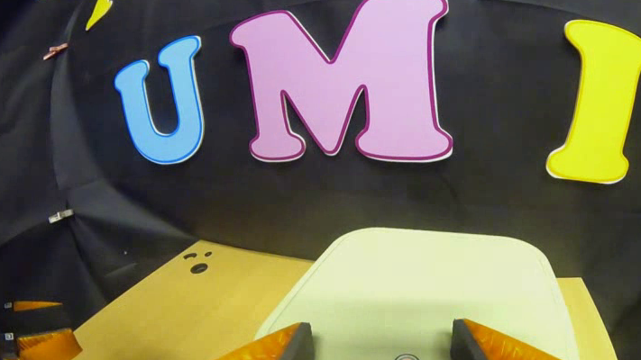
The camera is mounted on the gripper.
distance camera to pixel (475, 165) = 379 mm.
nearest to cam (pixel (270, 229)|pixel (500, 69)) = Pixel (500, 69).
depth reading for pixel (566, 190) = 326 mm.
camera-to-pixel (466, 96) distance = 337 mm.
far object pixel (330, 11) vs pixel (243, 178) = Pixel (243, 178).
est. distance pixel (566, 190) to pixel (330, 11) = 471 mm.
